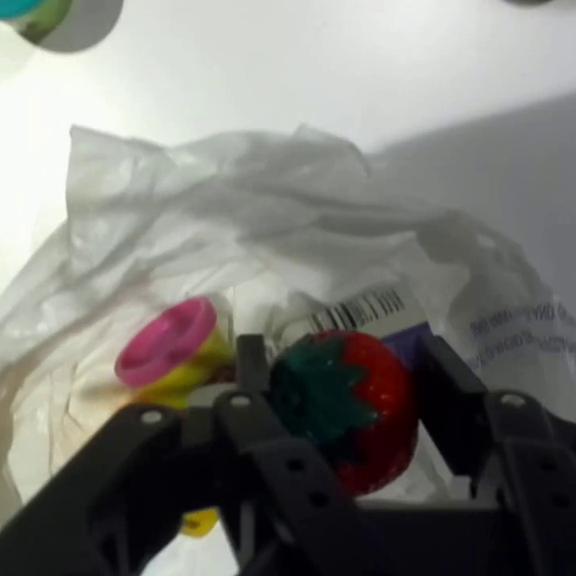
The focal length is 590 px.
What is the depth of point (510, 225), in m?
0.286
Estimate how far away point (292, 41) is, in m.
0.261
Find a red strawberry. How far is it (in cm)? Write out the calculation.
Pixel: (345, 406)
Edge pixels: (294, 343), (409, 461)
Apparent size = √((409 - 294)² + (461 - 343)²) = 165 px
Physical size ≈ 4.3 cm
Depth = focal length × physical size / apparent size = 590 × 4.3 / 165 = 15.4 cm
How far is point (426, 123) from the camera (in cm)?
27.3
